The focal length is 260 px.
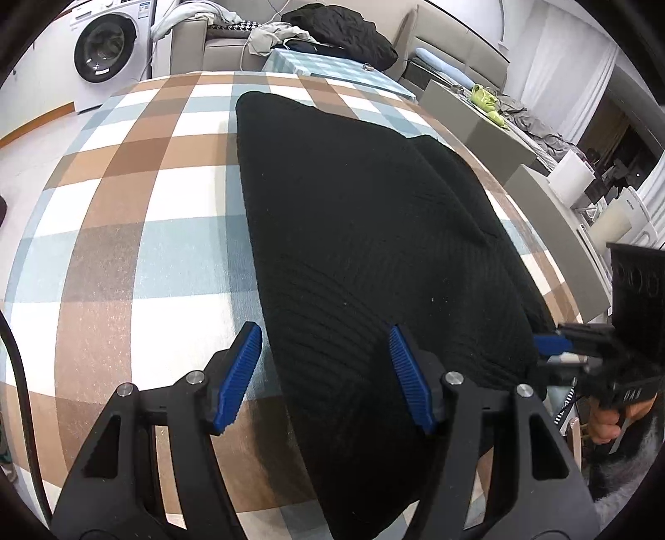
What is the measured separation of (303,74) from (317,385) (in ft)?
3.777

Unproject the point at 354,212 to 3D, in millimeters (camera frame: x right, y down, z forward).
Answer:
(23, -35, 193)

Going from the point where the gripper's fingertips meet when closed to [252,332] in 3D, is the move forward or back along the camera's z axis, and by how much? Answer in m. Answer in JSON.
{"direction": "back", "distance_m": 0.022}

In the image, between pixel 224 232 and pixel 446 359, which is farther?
pixel 224 232

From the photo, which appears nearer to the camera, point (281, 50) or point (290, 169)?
point (290, 169)

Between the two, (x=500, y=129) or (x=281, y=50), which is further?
(x=281, y=50)

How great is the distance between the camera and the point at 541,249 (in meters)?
0.335

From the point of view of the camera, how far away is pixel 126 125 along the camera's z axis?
23.5 cm

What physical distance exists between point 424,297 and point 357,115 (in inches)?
14.57

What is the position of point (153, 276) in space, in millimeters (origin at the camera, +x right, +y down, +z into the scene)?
(-118, 13, 147)

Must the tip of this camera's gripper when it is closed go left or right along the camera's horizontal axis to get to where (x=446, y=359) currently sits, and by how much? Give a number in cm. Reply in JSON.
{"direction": "right", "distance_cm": 8.0}

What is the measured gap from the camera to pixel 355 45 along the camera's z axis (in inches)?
52.57

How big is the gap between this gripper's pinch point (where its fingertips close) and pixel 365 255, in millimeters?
61

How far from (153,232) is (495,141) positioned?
104.5 centimetres

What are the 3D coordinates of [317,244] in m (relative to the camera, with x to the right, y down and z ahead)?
(-0.004, -0.009, 0.162)

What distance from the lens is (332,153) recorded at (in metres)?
0.234

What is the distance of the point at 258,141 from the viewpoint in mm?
213

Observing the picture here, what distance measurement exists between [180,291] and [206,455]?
0.128 m

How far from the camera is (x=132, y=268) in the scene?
14.4cm

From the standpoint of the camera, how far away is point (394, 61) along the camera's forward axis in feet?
4.892

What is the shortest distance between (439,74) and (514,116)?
3.136 ft

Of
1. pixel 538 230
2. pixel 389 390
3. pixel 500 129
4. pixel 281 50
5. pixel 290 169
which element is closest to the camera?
pixel 389 390

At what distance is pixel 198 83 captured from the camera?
353 mm

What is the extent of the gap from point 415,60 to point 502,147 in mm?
2571

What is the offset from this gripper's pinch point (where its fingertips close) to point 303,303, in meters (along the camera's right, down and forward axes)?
(-0.011, -0.010, 0.005)

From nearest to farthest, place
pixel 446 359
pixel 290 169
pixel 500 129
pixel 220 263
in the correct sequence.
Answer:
1. pixel 446 359
2. pixel 220 263
3. pixel 290 169
4. pixel 500 129

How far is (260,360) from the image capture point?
5.46 inches
